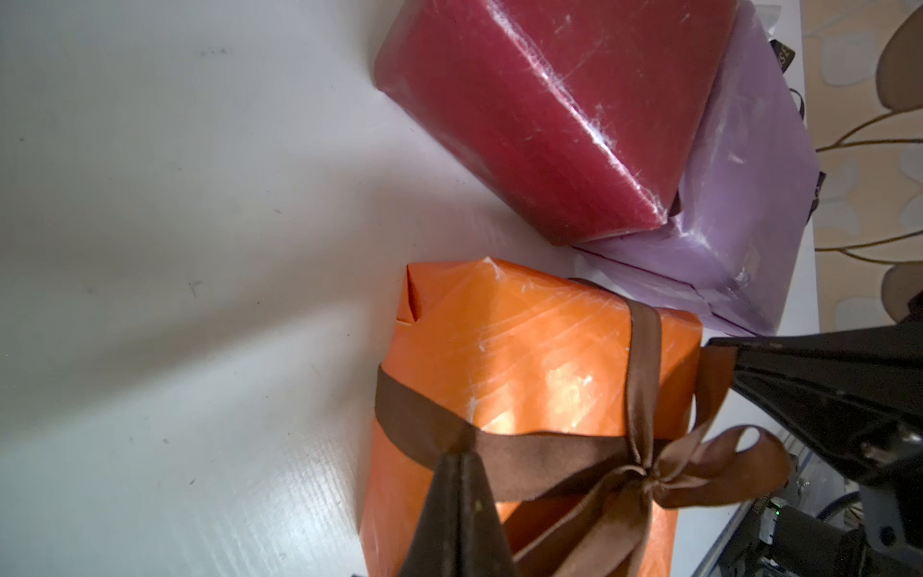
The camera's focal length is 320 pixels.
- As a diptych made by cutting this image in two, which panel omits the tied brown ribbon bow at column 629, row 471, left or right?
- Left
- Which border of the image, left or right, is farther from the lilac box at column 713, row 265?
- Left
